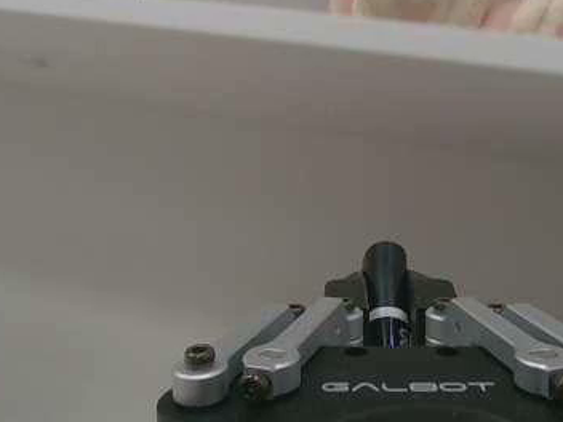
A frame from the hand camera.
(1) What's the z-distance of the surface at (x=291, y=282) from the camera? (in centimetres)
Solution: ~53.9 centimetres
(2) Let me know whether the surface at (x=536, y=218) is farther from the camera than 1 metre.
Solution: no
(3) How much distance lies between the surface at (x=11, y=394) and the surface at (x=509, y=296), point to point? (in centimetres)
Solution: ~45.1 centimetres
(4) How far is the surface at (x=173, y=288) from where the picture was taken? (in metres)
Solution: ~0.573 metres
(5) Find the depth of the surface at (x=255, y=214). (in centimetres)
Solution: ~55.4 centimetres
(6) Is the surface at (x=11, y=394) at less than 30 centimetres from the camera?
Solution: no
